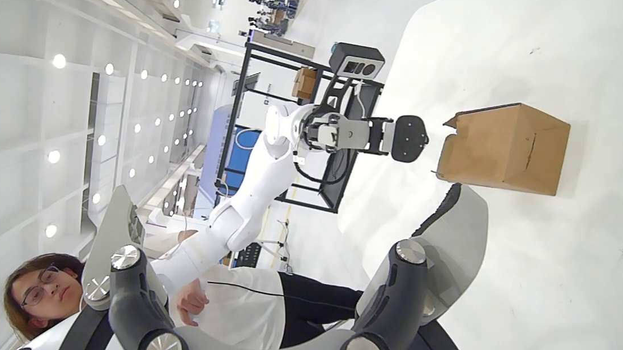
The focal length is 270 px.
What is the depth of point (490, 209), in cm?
35.2
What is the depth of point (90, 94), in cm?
419.3
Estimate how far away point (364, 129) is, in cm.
36.7
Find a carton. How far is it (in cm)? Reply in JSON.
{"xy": [505, 155], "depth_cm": 26.9}
